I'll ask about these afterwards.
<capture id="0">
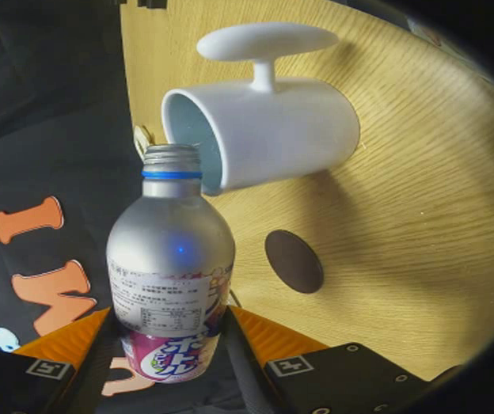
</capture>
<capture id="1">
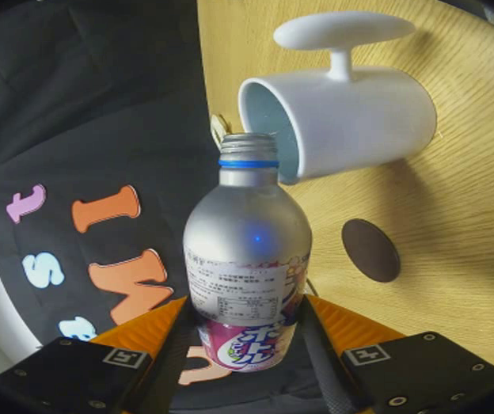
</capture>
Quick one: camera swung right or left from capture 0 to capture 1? Left
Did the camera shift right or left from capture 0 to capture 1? Left
